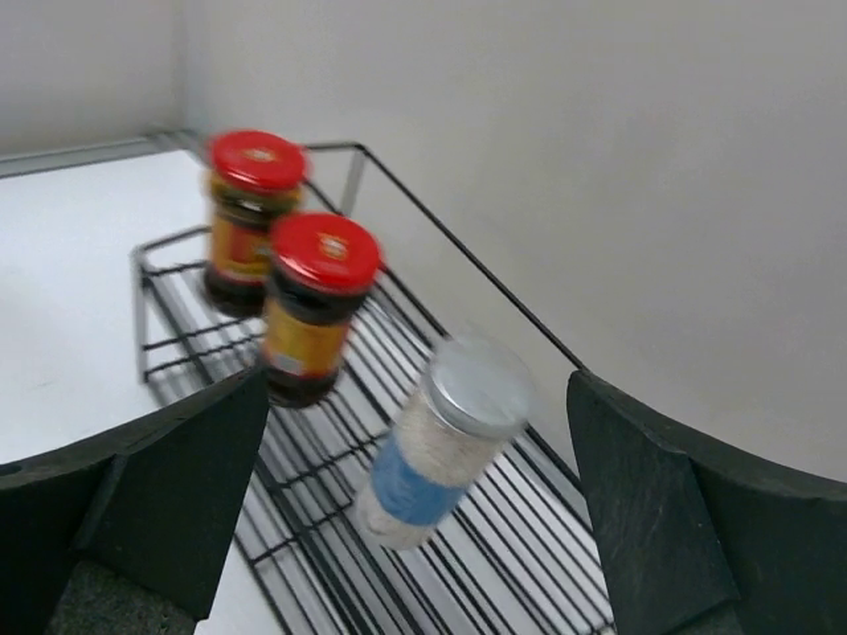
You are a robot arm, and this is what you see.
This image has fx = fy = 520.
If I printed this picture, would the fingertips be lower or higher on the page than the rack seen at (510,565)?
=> Higher
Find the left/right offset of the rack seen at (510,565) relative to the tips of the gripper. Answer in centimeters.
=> Right by 7.7cm
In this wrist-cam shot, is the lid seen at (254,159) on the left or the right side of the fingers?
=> Left
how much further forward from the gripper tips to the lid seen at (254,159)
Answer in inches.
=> 8.4in
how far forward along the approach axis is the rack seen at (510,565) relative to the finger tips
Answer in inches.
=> 2.1in
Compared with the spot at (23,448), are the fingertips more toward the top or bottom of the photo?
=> Top
